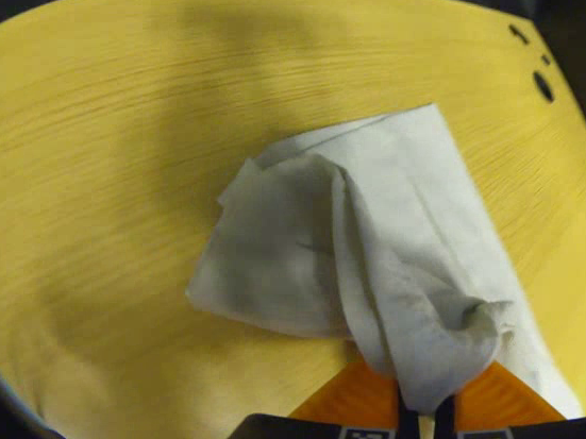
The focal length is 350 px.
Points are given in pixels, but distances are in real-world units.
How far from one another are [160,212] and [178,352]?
0.072 m

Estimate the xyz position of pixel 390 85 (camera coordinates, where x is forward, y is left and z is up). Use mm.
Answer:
(217, -64, 108)

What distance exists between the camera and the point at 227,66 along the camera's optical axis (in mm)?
184

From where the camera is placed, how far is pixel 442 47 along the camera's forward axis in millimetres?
247

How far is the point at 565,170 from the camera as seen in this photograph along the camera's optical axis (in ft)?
0.886

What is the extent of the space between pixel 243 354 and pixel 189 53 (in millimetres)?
184

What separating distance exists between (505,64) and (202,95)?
31.4cm

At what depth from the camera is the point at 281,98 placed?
0.189 m

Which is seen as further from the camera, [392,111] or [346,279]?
[392,111]

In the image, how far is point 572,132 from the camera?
298mm

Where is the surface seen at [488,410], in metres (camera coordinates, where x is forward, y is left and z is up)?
(0.073, -0.048, -0.066)

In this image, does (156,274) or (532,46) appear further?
(532,46)

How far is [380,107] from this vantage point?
8.26 inches

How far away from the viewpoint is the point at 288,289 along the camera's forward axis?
15.3 cm

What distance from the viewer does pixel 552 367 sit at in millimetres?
205

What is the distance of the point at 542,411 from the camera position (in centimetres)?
6.4

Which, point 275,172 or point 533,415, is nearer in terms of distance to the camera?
point 533,415

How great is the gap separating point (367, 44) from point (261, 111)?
0.364ft

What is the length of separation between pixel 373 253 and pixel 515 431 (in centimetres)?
9.5

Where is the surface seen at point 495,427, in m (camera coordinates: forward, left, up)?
(0.064, -0.045, -0.066)

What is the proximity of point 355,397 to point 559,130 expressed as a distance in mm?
385

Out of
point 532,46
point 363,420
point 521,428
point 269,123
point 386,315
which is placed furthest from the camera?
point 532,46

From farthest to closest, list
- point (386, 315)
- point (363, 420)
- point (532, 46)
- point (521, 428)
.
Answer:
point (532, 46) > point (386, 315) > point (363, 420) > point (521, 428)
